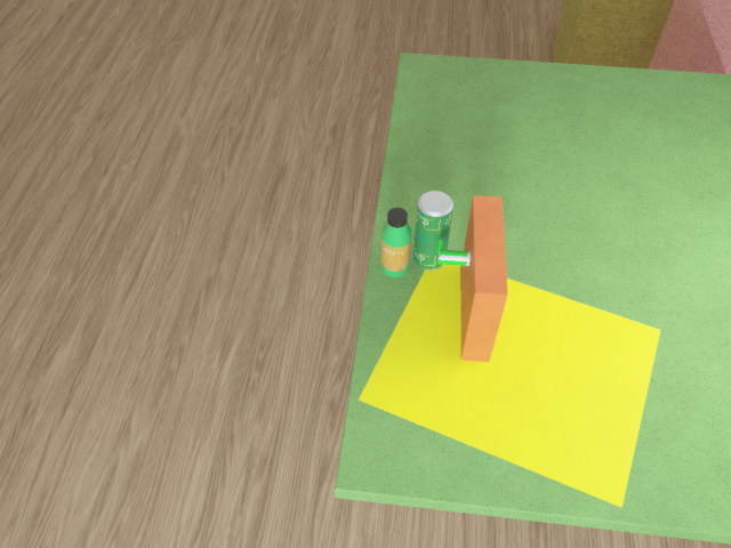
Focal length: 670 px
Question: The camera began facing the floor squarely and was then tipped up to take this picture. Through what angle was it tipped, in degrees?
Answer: 38

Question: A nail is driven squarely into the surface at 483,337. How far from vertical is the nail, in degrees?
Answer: 90

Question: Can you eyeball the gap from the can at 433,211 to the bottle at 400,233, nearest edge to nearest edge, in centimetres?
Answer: 1.0

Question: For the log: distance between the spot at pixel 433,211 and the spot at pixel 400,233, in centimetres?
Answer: 6.0

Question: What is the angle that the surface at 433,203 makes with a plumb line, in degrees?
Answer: 90

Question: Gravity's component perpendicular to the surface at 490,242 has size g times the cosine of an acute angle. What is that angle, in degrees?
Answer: 0

